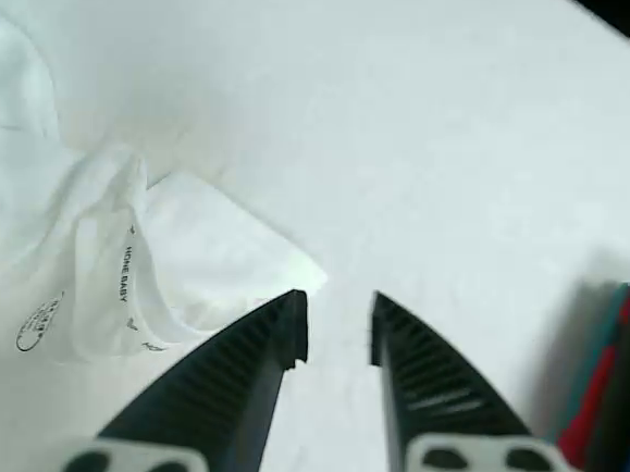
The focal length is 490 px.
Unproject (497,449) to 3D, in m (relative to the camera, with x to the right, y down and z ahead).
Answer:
(0.029, 0.034, 0.077)

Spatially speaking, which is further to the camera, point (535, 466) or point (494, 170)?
point (494, 170)

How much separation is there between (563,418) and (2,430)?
12.09 inches

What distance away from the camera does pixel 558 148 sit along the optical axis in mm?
326

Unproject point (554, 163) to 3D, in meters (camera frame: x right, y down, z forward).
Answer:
(0.160, -0.048, 0.323)

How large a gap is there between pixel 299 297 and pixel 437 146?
0.707 feet

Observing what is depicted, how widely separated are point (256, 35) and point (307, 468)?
0.877 feet

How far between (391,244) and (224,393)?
215 mm

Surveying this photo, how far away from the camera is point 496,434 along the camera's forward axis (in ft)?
0.266

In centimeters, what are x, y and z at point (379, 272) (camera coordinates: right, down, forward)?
(3.9, 2.2, 29.4)

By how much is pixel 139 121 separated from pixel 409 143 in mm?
168

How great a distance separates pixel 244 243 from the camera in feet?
0.954

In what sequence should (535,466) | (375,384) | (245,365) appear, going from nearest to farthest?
(535,466), (245,365), (375,384)

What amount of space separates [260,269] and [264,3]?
182 millimetres

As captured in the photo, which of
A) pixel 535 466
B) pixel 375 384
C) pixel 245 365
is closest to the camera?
pixel 535 466

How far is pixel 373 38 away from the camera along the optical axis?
1.100ft

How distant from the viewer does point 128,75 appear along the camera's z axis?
1.016 ft

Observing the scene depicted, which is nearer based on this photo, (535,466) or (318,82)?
(535,466)

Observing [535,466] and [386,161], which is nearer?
[535,466]

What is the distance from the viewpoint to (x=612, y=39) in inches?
14.03

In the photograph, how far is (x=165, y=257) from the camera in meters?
0.285

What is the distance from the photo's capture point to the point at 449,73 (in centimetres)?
33.2

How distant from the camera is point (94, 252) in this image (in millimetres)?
282
